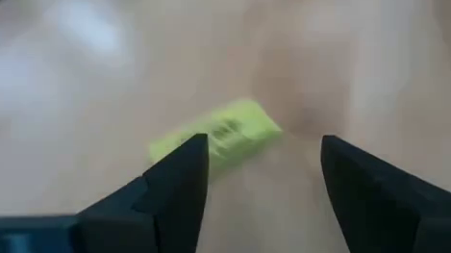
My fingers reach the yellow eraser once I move two centimetres left, zero centimetres up and one centimetre forward.
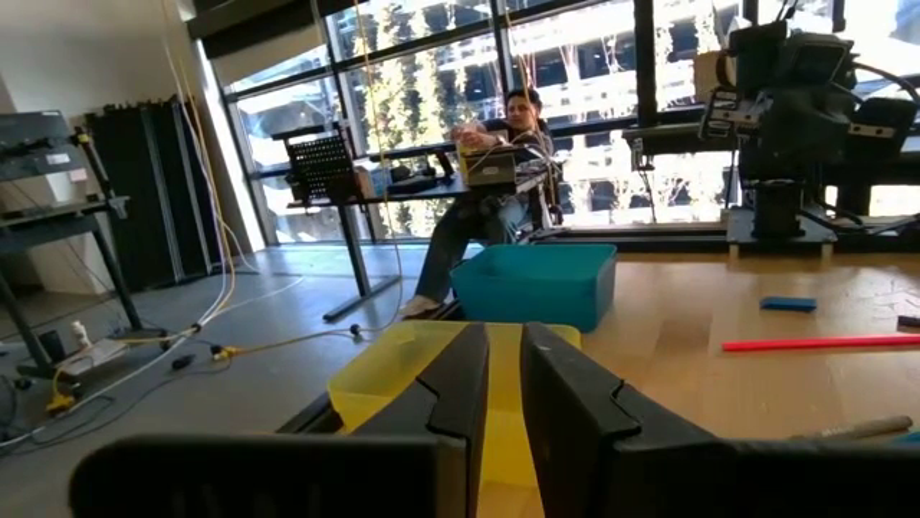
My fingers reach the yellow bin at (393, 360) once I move eight centimetres left, nineteen centimetres down and thirty centimetres forward.
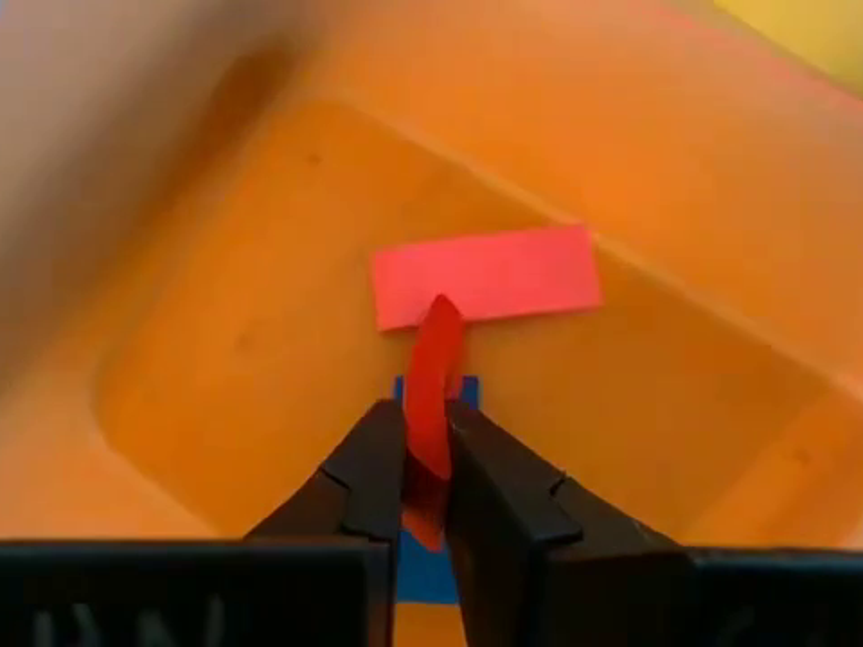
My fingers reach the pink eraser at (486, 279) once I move two centimetres right, two centimetres up and three centimetres forward.
